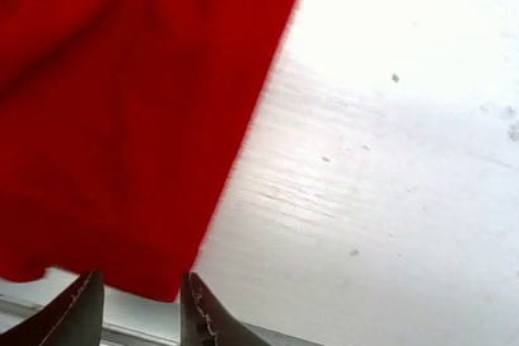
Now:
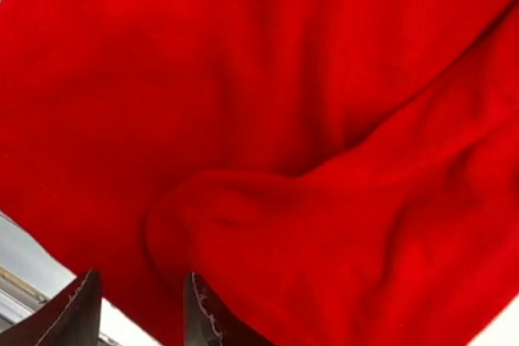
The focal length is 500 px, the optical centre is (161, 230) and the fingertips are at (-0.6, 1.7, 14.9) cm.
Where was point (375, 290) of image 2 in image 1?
[118, 147]
